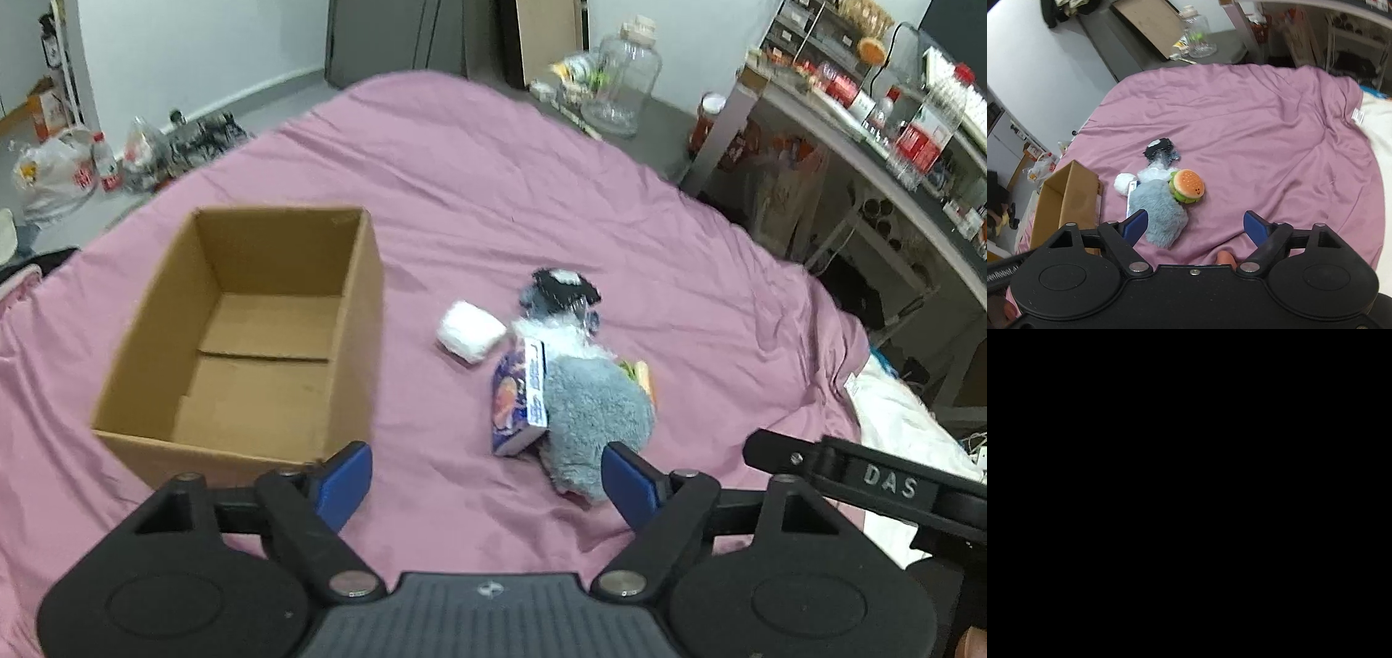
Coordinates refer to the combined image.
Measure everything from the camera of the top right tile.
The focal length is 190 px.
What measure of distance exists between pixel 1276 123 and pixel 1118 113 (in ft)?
1.524

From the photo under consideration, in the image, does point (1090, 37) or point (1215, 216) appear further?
point (1090, 37)

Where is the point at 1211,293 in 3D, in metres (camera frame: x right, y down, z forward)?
(0.005, 0.037, 0.045)

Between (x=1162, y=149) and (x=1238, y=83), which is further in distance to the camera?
(x=1238, y=83)

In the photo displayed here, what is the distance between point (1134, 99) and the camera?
1.839 ft

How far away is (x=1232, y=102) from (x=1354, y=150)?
0.280m

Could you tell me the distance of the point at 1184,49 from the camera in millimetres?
707

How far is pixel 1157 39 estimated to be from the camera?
715 millimetres

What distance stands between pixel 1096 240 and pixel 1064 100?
1.637 m

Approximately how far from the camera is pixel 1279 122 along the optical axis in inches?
13.08

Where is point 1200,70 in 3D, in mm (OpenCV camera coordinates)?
(16, -288, 516)

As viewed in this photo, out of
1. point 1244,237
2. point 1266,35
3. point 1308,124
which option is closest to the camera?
point 1244,237

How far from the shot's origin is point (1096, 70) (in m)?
1.392

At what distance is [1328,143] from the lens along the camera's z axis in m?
0.255

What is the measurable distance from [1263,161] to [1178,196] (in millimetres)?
156

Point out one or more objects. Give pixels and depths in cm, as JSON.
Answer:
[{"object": "burger plush", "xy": [1188, 186], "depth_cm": 27.3}]

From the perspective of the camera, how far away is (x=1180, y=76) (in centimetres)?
54.4

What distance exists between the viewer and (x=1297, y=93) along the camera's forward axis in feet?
1.209
